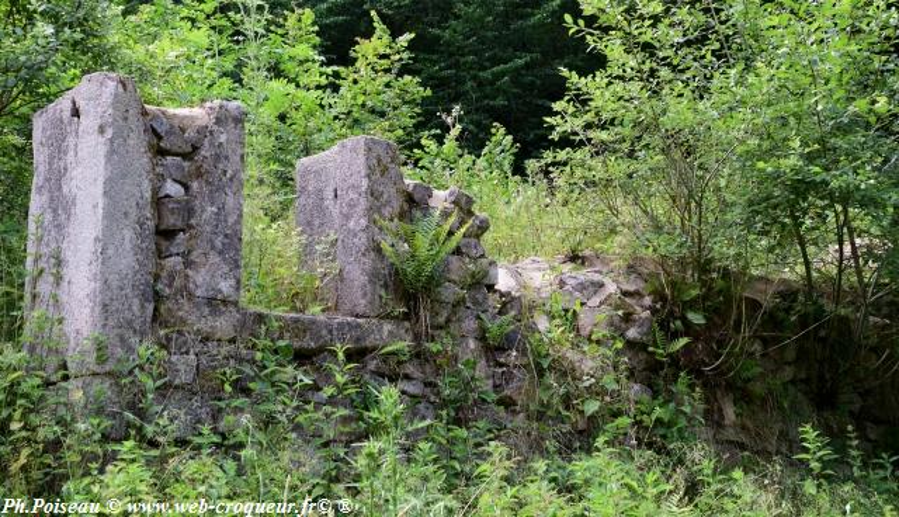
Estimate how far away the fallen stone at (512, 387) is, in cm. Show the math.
Opposite edges: (512, 368), (512, 405)
Actual size: about 25.6 cm
Size in pixels = 405 - 368 = 37 px
Focal length: about 930 px
Distance from the camera = focal length * actual size / size in pixels = 930 * 25.6 / 37 = 643.5 cm
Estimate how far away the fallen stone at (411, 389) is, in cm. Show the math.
Opposite edges: (396, 386), (425, 388)
Actual size: about 18.1 cm
Size in pixels = sqrt((425 - 396)^2 + (388 - 386)^2) = 29 px
Distance from the camera = focal length * actual size / size in pixels = 930 * 18.1 / 29 = 580.4 cm
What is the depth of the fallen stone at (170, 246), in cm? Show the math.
Opposite edges: (156, 244), (187, 244)
Actual size: about 16.0 cm
Size in pixels = 187 - 156 = 31 px
Distance from the camera = focal length * actual size / size in pixels = 930 * 16.0 / 31 = 480.0 cm
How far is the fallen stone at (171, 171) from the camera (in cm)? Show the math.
Opposite edges: (157, 161), (190, 173)
Actual size: about 18.8 cm
Size in pixels = sqrt((190 - 157)^2 + (173 - 161)^2) = 35 px
Distance from the camera = focal length * actual size / size in pixels = 930 * 18.8 / 35 = 499.5 cm
